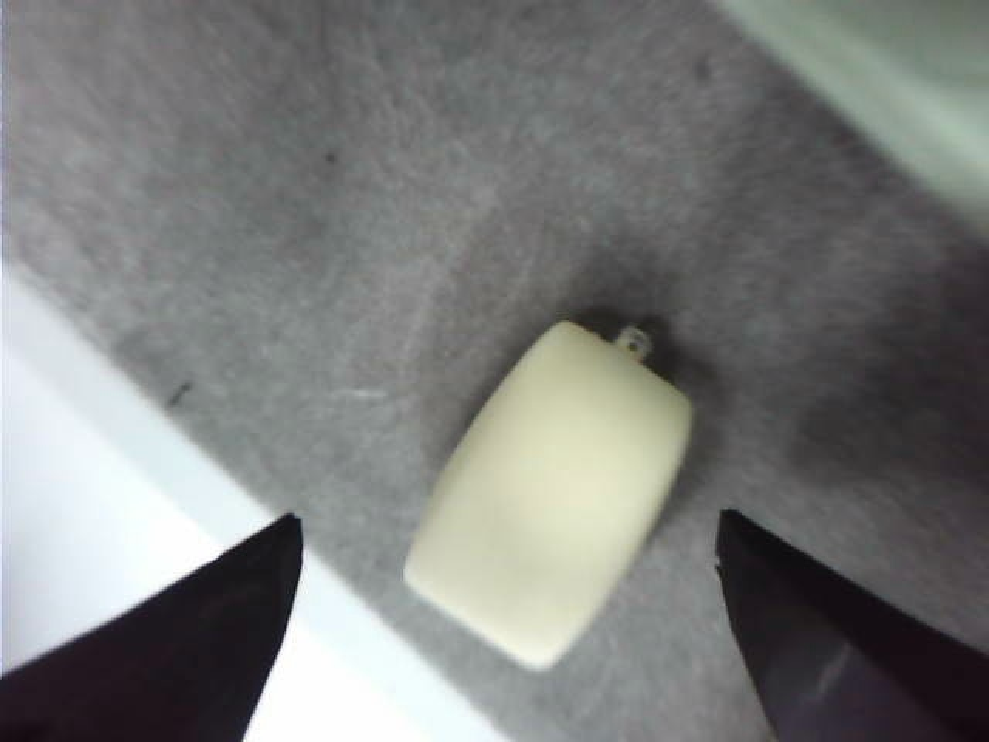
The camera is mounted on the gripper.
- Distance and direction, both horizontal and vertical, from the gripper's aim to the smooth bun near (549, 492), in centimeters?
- Right by 0.6 centimetres; up by 1.0 centimetres.
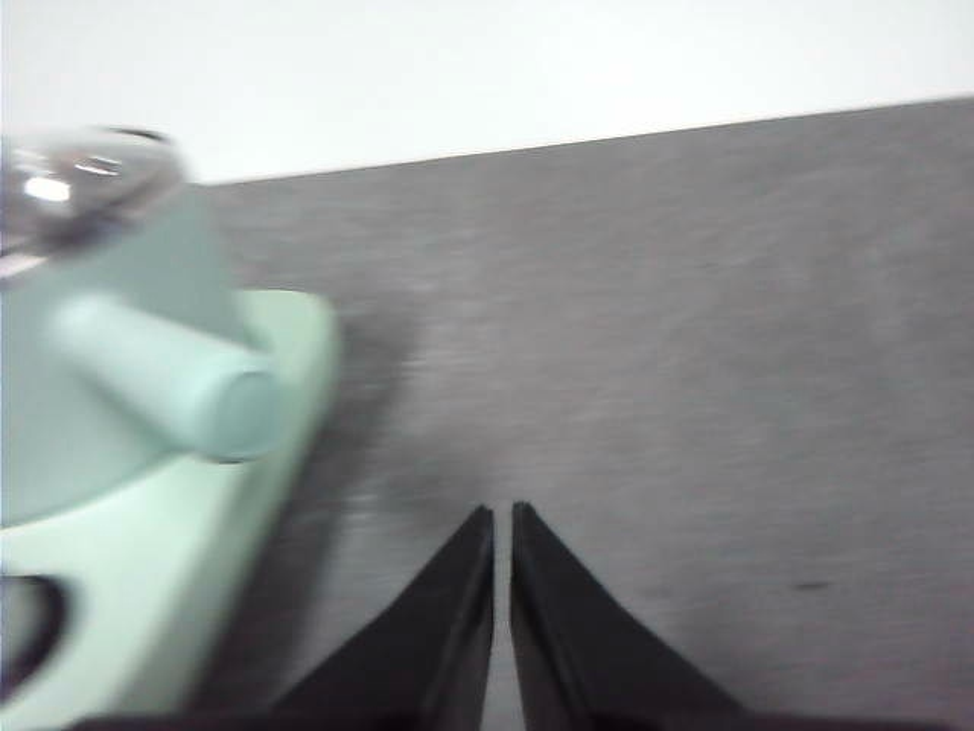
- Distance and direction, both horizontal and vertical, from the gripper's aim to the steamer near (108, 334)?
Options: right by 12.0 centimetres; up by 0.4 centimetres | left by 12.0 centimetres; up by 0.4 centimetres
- left by 12.0 centimetres; up by 0.4 centimetres
